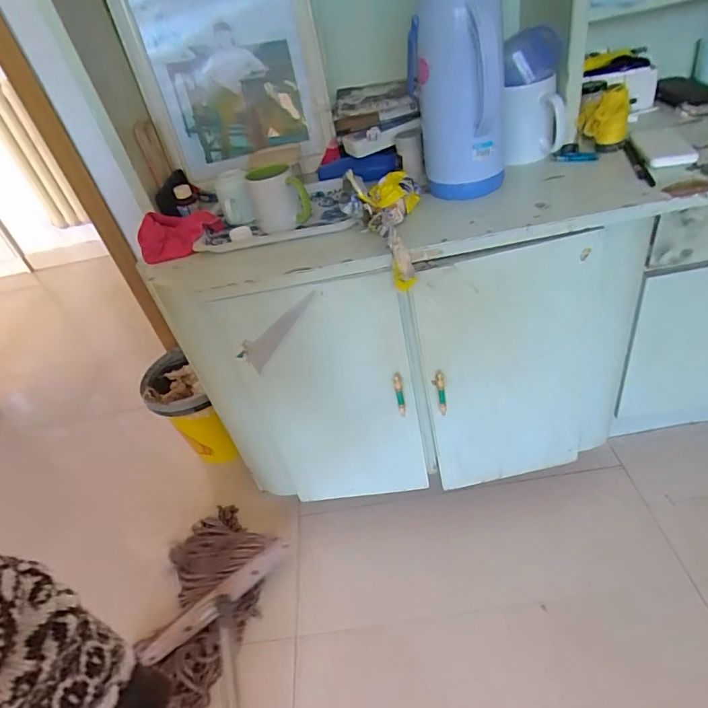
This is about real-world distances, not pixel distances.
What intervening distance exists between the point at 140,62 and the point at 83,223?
1696 millimetres

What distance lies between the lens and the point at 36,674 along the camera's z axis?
28.4 centimetres

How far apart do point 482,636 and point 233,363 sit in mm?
716

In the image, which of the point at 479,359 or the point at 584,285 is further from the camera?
the point at 479,359

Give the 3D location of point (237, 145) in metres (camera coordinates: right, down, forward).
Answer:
(-0.249, -0.445, 1.033)

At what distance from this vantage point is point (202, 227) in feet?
2.811

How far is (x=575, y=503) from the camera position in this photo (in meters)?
1.083

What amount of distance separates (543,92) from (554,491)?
32.33 inches

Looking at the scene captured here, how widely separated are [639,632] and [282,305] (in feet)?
2.853

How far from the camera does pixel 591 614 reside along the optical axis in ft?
2.994

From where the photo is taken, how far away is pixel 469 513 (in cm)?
111.0

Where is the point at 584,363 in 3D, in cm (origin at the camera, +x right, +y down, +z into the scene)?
(41.0, 1.6, 86.2)

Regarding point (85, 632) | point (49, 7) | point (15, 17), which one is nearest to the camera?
point (85, 632)

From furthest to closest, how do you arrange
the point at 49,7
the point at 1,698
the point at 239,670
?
the point at 239,670
the point at 49,7
the point at 1,698

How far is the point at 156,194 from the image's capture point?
2.966ft

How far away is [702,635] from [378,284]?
845 millimetres

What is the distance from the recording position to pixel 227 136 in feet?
3.353

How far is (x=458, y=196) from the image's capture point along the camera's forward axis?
2.676 ft

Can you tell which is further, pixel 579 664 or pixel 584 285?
pixel 579 664

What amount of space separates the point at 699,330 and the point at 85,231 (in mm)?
2478

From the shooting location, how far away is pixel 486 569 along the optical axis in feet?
3.332

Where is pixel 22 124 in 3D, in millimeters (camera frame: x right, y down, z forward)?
(-1227, -848, 1790)

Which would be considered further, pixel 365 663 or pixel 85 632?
pixel 365 663
